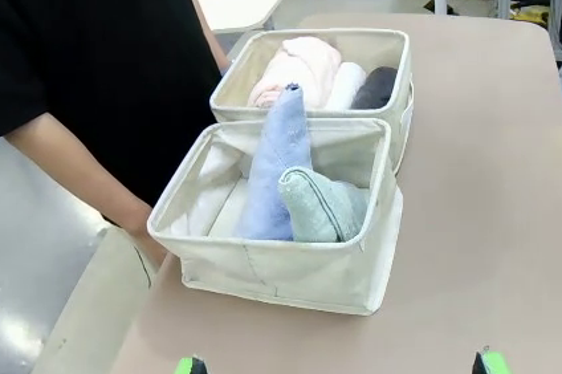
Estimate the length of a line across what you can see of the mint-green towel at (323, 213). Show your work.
Real size ≈ 7.1 cm
Endpoints: (323, 175), (323, 242)
Apparent size = 242 - 175 = 67 px
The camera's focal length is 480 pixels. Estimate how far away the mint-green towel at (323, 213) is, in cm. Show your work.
Distance from the camera = focal length × real size / apparent size = 480 × 7.1 / 67 = 50.9 cm
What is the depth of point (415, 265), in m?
0.620
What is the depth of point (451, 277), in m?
0.601
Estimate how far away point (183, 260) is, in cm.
60.1
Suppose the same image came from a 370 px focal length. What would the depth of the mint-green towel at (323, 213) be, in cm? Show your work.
Distance from the camera = focal length × real size / apparent size = 370 × 7.1 / 67 = 39.2 cm
